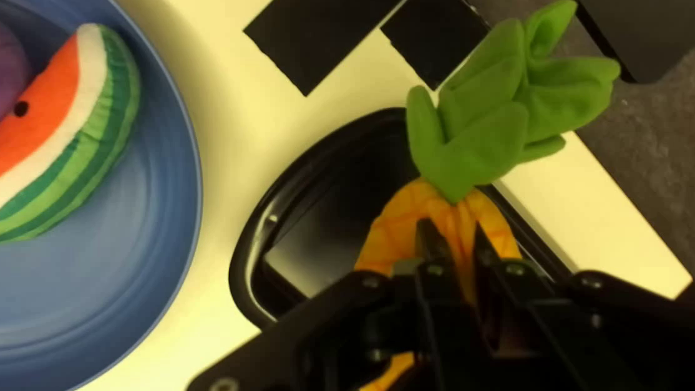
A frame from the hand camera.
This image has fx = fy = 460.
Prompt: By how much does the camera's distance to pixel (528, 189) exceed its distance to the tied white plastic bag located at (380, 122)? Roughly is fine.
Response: Not visible.

Prompt: Locate a watermelon and estimate the distance from the camera (cm).
Response: (73, 136), 21 cm

